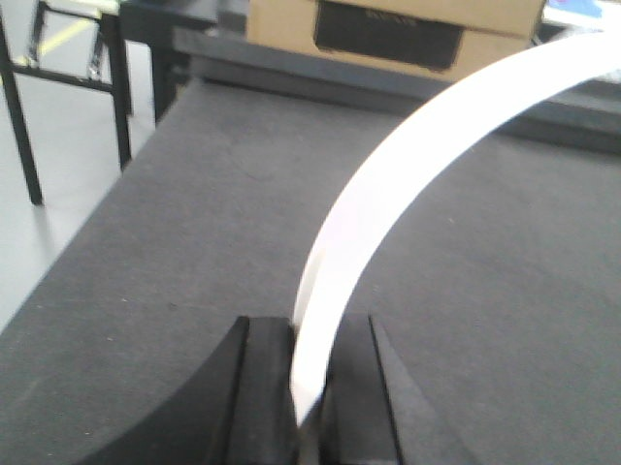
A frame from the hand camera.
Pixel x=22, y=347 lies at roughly 39.9 centimetres from the camera.
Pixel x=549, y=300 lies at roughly 54.0 centimetres from the camera.
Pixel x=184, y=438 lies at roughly 6.9 centimetres from the camera.
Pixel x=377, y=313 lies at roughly 47.5 centimetres from the camera.
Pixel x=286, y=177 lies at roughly 65.5 centimetres from the camera.
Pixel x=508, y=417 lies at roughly 41.7 centimetres from the camera.
